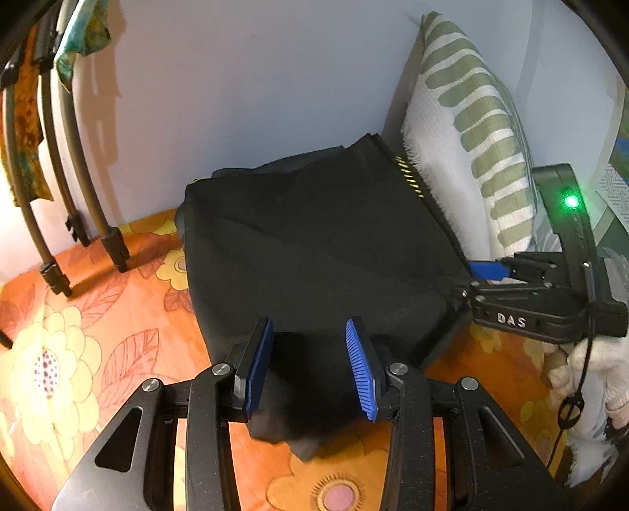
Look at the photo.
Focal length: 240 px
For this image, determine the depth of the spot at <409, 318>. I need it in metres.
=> Roughly 0.158 m.
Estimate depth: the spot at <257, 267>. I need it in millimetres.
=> 177 mm from the camera.
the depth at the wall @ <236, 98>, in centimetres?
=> Depth: 25.3 cm.
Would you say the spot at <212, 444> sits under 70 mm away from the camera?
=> Yes.
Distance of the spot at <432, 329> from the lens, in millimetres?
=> Roughly 156 mm.
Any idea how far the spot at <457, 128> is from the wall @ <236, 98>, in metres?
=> approx 0.358 m
